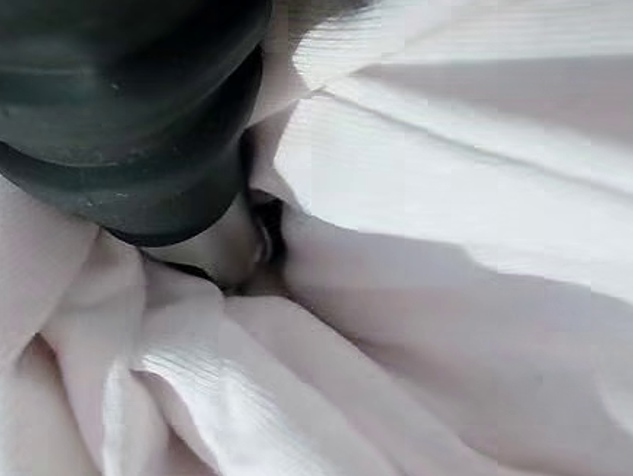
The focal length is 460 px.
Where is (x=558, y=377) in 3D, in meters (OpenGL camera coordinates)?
(0.042, -0.024, -0.082)

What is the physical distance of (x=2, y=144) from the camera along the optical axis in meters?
0.059

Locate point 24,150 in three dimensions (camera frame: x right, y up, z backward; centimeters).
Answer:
(-3.8, 1.2, -5.8)

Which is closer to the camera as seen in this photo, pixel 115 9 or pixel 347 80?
pixel 115 9

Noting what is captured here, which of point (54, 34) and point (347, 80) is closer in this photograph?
point (54, 34)

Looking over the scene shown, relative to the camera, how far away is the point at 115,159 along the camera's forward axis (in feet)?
0.194

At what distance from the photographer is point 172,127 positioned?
0.197 ft

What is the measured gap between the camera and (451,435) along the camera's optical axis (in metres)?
0.080

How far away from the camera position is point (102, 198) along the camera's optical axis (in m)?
0.059

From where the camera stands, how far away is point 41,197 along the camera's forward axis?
0.196ft

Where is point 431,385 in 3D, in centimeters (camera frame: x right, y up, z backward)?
(2.2, -2.8, -8.7)

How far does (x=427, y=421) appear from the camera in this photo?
79 millimetres

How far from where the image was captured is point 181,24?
5.3cm

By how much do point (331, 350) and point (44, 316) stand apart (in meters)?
0.046

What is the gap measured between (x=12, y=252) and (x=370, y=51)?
58 millimetres

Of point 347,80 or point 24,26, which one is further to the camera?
point 347,80

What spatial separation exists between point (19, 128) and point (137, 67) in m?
0.018

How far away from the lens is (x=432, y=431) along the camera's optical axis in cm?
7.9
